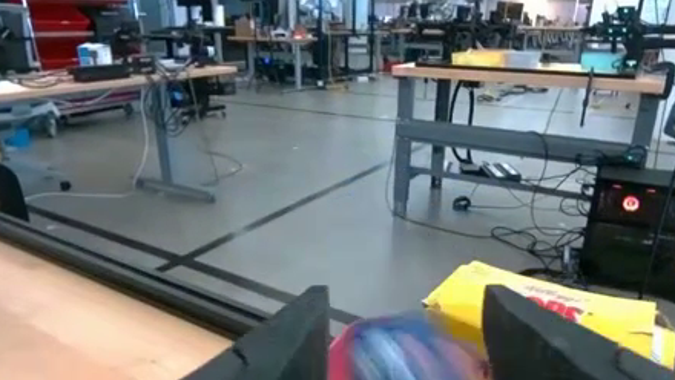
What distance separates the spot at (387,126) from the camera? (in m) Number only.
5.1

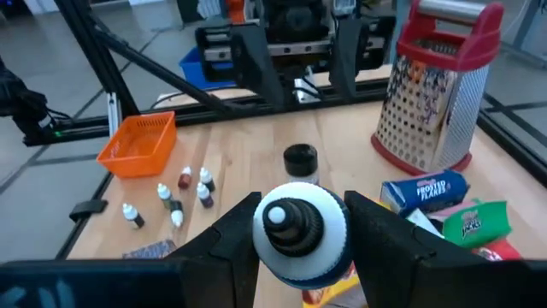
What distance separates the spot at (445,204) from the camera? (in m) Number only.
0.3

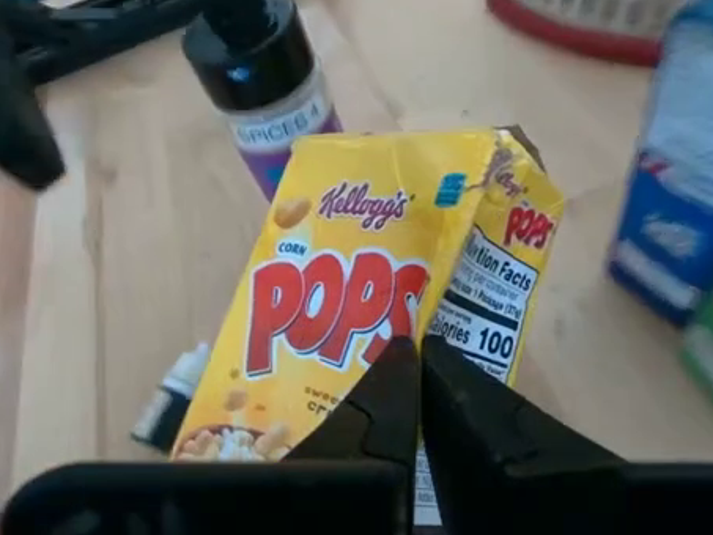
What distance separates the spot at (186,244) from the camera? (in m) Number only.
0.3

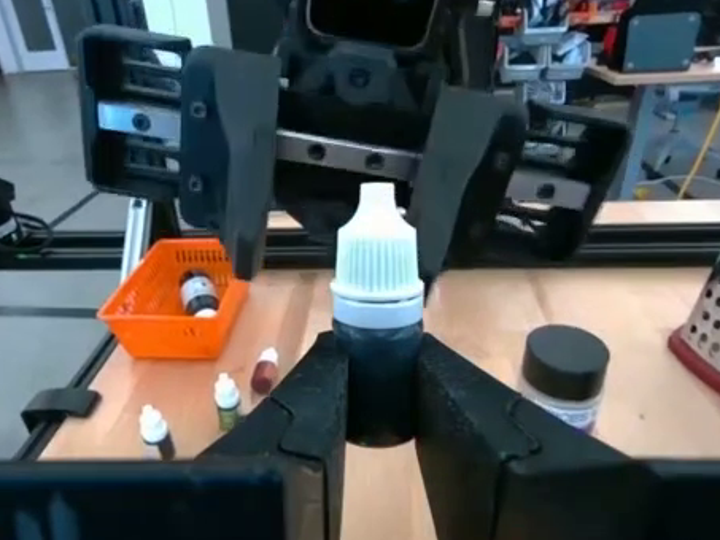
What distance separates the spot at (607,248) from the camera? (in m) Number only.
0.6

